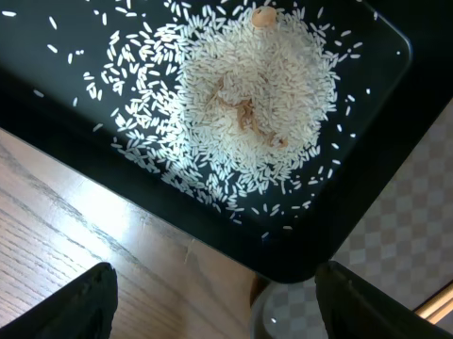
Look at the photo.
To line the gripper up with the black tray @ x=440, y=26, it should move 5.2 in right and 2.7 in up.
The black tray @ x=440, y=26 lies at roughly 7.0 in from the camera.
